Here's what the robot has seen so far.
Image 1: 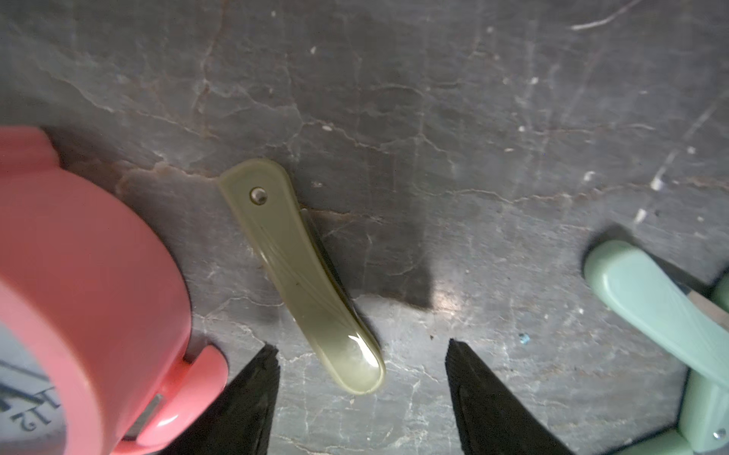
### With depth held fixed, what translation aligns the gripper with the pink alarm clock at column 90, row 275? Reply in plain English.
7.8 cm to the left and 4.2 cm up to line up with the pink alarm clock at column 90, row 275.

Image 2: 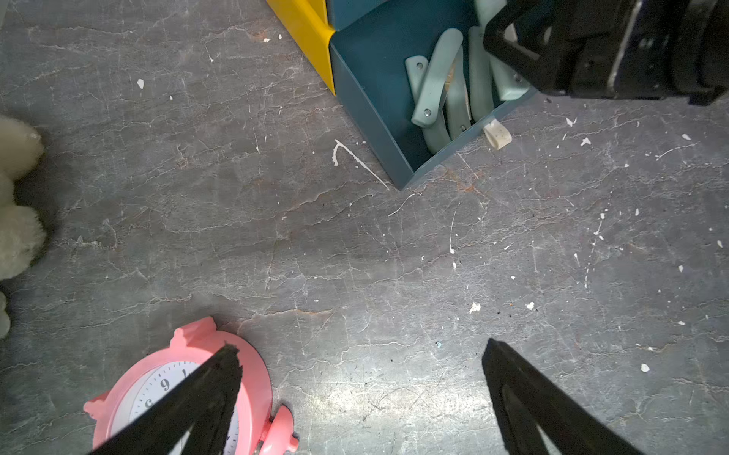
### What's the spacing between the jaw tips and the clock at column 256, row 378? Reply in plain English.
14.7 cm in a straight line.

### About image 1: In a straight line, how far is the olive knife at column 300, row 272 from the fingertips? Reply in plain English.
I estimate 4.0 cm.

